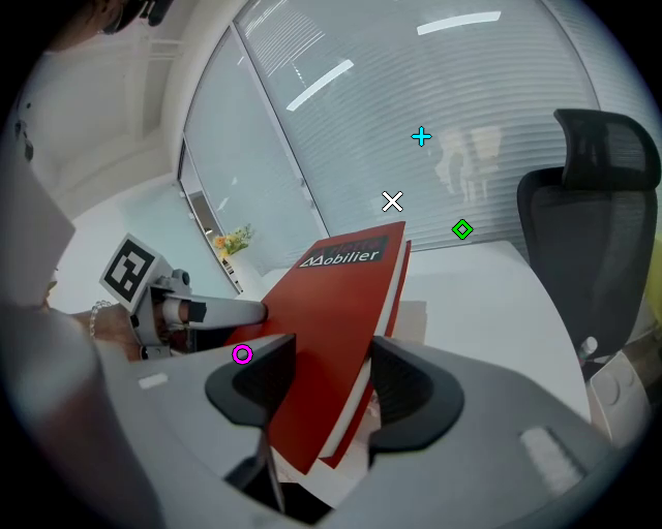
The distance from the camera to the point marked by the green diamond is 15.3 inches.
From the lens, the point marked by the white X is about 18.6 inches away.
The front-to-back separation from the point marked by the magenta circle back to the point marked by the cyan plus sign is 10.8 inches.
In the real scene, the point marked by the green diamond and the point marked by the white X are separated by 9.2 inches, point to point.
